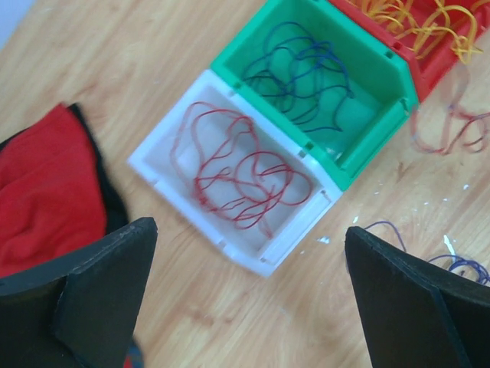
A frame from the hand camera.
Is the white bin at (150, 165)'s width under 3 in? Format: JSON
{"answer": false}
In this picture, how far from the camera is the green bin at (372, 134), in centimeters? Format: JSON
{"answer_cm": 33.4}
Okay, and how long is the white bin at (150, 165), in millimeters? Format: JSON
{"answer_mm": 183}
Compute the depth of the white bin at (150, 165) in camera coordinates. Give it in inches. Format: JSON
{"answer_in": 12.8}
